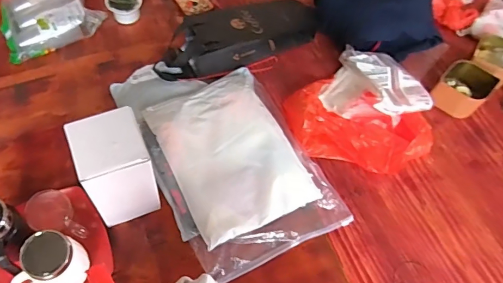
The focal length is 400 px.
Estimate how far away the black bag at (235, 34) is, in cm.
90.1
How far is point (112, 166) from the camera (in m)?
0.63
